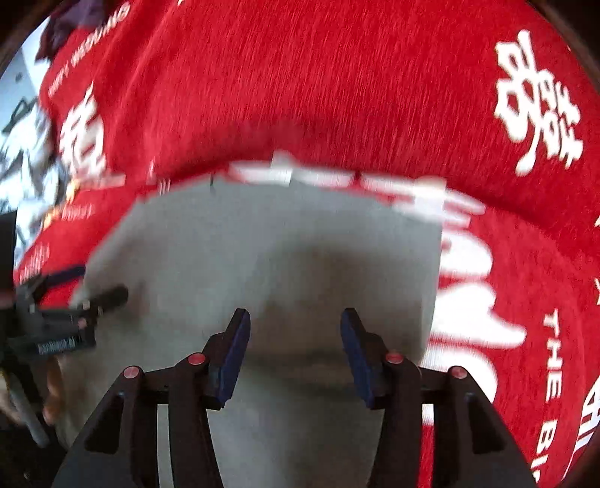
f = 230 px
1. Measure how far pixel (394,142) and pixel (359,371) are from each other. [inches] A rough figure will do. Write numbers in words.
Eight inches
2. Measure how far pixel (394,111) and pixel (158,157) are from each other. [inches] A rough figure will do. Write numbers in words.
Fourteen inches
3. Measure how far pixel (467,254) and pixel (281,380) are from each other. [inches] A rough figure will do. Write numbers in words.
Eight inches
